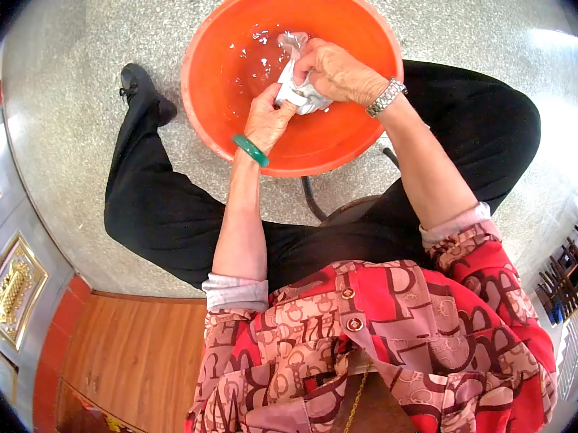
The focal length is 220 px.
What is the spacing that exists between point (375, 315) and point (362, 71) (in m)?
0.236

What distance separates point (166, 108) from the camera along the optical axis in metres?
0.462

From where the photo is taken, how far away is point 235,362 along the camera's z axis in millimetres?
156

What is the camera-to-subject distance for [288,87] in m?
0.271

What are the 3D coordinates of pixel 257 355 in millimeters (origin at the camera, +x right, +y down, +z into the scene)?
(-29, 126, 171)

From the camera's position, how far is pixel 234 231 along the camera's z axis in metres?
0.279

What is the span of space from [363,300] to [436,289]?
6.8 cm

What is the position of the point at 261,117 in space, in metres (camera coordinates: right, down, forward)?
(-0.037, -0.129, 0.268)

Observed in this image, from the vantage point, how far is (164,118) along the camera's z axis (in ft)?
1.469

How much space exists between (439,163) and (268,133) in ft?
0.686

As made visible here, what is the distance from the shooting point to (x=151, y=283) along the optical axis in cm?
94.3

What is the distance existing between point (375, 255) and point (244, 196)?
0.192 meters

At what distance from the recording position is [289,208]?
0.716 meters

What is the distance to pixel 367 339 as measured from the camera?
140mm

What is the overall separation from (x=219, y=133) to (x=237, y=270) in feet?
0.822

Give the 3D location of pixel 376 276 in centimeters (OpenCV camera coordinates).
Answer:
(8.1, 5.6, 19.1)

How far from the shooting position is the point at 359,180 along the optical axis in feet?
2.160
